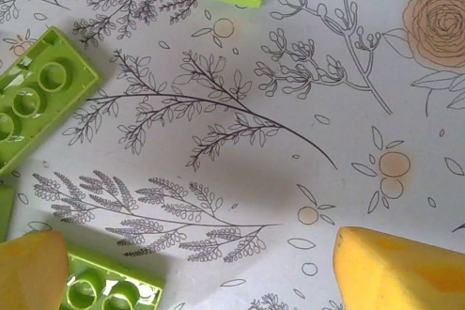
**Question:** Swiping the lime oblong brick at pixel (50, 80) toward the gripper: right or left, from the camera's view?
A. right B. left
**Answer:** A

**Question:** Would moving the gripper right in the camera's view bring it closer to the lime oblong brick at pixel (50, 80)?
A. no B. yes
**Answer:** A

